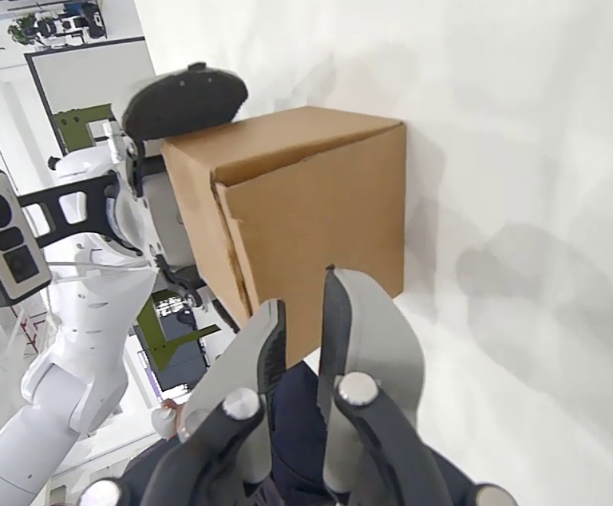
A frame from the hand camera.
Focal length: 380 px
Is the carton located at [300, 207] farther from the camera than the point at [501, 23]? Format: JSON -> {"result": true}
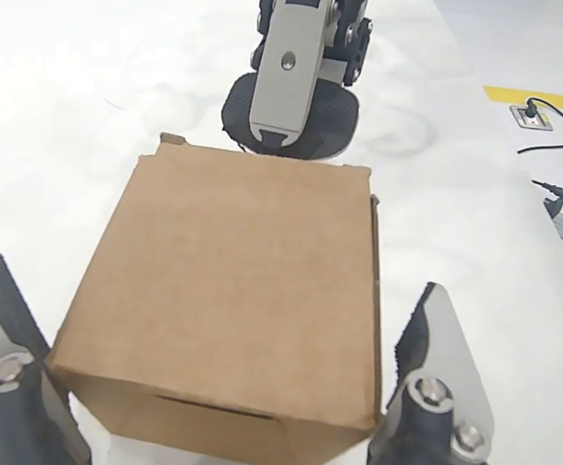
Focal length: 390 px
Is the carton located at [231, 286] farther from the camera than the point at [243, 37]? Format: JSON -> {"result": false}
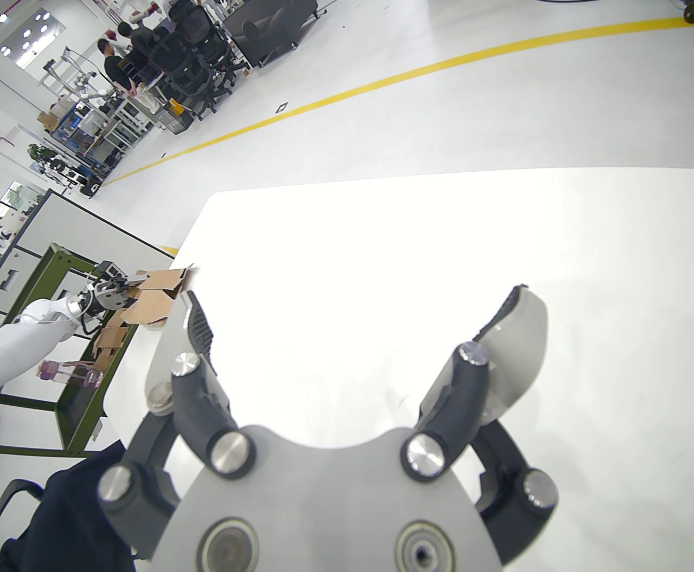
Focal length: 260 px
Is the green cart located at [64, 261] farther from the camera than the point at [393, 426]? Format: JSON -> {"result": true}
